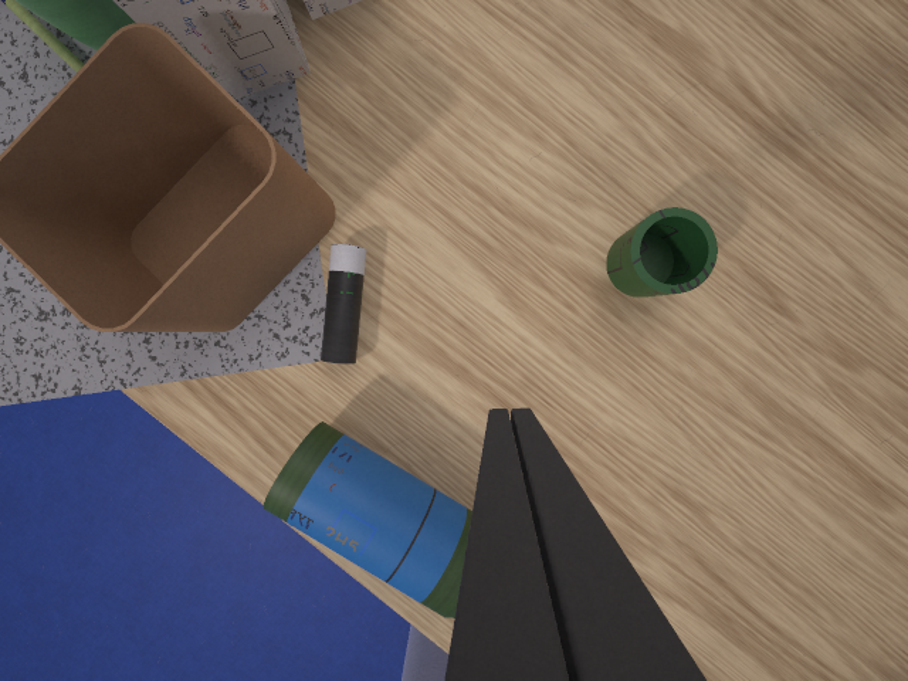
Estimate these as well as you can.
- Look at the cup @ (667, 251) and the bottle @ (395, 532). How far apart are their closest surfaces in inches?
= 6.2
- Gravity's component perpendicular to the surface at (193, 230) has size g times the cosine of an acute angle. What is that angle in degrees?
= 0
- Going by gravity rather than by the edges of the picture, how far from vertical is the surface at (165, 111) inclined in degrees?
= 0
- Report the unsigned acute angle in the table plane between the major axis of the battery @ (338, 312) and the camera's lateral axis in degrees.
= 84
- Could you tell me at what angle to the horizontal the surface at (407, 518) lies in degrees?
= 36
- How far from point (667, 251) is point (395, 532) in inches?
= 8.8
